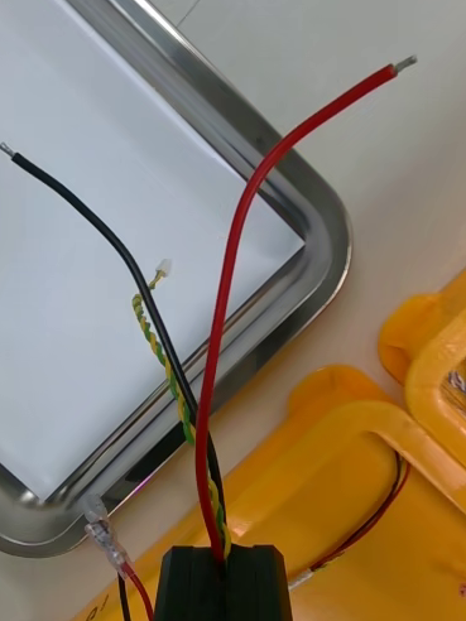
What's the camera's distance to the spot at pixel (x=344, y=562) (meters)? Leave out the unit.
0.303
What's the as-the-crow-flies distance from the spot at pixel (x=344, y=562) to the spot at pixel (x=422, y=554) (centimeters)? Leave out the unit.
4.8
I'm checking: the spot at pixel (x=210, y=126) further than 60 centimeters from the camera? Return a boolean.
false
